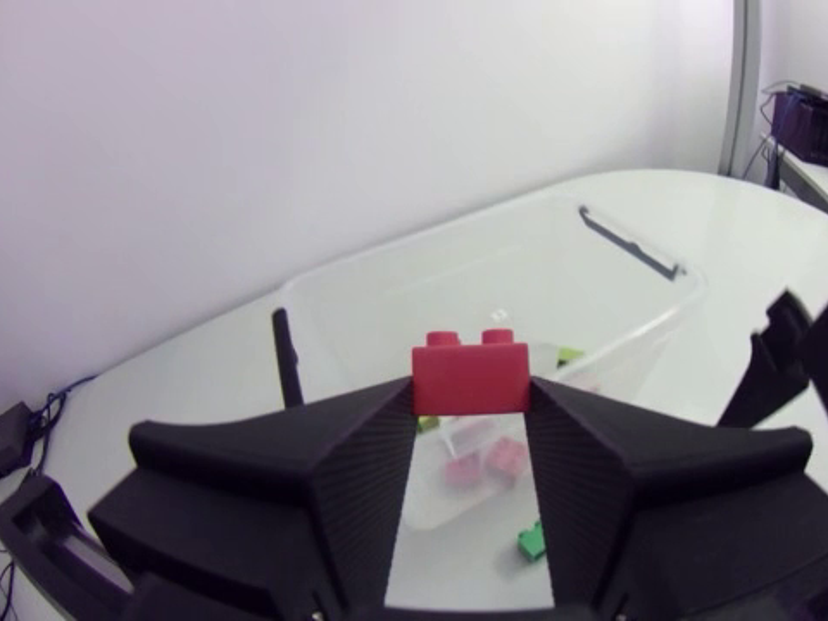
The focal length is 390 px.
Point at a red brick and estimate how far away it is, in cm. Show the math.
Position in the image: (471, 375)
Opposite edges: (411, 375), (528, 369)
Size in the image = √((528 − 411)² + (375 − 369)²) = 117 px
Real size ≈ 3.2 cm
Depth = focal length × real size / size in the image = 390 × 3.2 / 117 = 10.7 cm
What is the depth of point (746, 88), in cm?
67.6
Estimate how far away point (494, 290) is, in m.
0.38
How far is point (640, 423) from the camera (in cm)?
5.9
